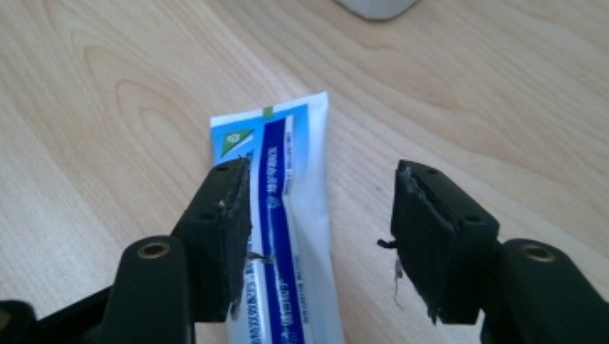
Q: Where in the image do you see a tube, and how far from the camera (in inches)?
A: [287, 252], 5 in
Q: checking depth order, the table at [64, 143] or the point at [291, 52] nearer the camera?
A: The table at [64, 143].
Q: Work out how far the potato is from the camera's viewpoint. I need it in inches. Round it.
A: I can't spot any potato.
